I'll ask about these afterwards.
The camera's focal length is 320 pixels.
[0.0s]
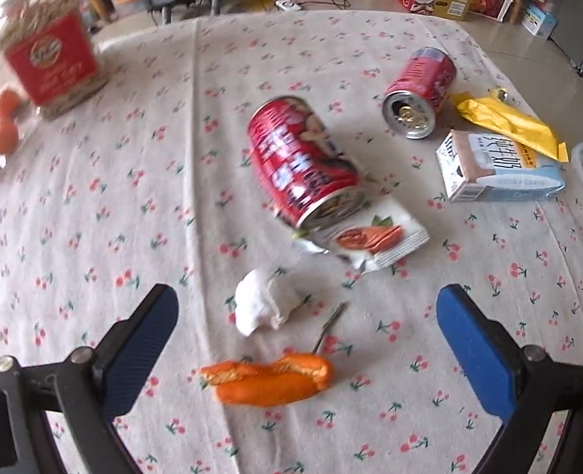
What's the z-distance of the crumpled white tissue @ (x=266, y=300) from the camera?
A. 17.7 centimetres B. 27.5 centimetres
A.

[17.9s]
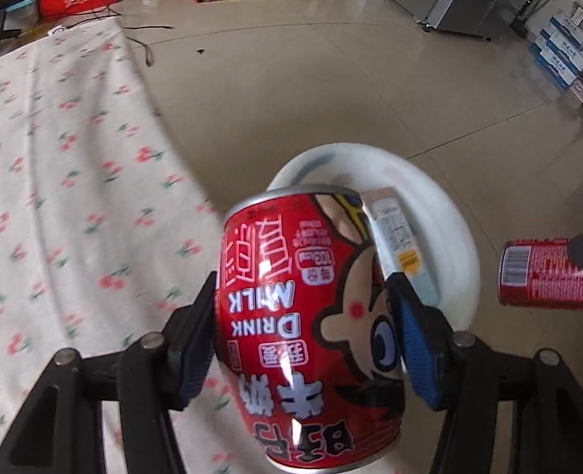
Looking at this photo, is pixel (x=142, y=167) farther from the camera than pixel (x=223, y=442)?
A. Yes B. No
A.

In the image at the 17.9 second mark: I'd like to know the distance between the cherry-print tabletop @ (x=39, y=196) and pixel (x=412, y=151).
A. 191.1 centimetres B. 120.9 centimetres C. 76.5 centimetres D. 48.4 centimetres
C.

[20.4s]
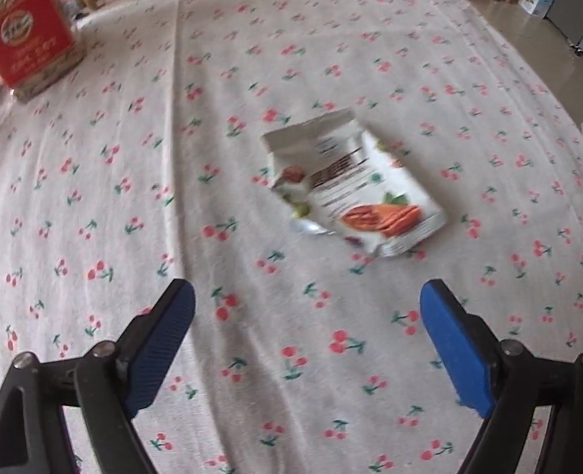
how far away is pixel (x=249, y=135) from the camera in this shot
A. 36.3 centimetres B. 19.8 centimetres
B.

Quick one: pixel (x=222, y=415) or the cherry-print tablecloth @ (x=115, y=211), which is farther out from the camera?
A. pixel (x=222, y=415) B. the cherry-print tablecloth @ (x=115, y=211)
B.

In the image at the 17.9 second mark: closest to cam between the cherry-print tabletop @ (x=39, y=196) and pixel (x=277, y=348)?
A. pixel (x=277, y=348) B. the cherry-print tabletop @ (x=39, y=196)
A.

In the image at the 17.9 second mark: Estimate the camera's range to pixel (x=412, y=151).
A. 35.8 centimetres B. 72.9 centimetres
B.

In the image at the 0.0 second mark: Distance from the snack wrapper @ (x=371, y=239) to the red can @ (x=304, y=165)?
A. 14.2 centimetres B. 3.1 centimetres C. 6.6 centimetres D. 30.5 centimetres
C.

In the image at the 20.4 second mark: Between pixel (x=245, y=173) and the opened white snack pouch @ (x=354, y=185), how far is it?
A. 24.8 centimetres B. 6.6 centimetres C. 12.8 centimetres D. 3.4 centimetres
B.

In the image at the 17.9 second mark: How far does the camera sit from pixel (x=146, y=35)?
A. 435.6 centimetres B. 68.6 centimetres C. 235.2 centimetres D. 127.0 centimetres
B.

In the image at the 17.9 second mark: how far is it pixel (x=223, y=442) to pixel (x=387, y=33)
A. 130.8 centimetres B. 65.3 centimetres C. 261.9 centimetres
A.

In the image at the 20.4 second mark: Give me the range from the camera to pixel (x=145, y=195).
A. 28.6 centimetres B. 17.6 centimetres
B.

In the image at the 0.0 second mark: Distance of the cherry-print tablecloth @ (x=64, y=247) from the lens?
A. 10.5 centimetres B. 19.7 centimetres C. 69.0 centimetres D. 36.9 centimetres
B.

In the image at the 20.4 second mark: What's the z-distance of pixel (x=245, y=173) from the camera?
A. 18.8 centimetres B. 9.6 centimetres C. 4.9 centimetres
A.

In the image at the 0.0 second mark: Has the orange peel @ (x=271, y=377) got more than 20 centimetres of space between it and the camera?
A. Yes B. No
B.

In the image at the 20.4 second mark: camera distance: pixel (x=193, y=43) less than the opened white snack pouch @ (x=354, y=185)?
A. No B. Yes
A.

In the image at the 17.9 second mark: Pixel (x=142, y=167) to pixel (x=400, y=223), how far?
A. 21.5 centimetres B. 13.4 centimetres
A.

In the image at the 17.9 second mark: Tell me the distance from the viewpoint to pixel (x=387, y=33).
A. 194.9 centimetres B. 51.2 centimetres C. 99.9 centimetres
C.

